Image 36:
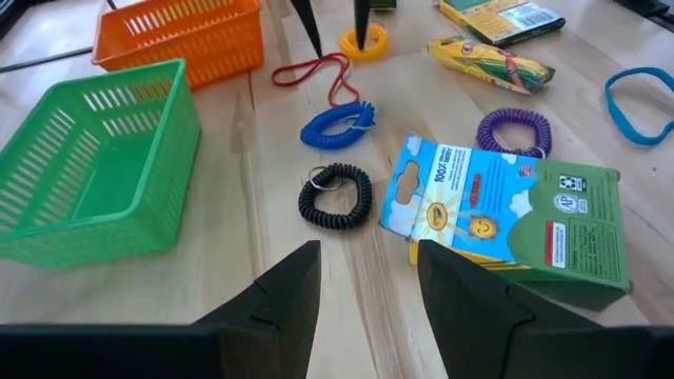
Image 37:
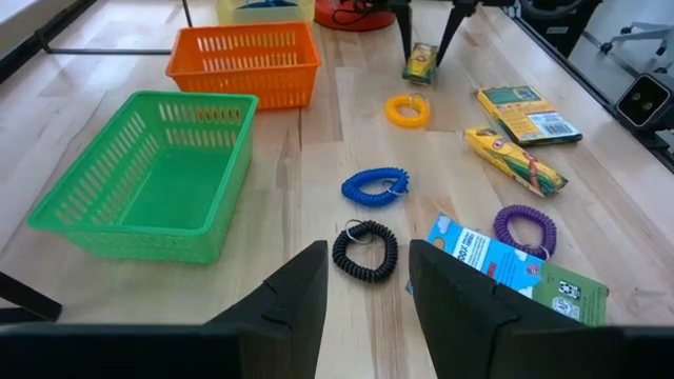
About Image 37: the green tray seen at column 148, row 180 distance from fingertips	266 mm
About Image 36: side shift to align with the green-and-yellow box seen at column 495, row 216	right 70 mm
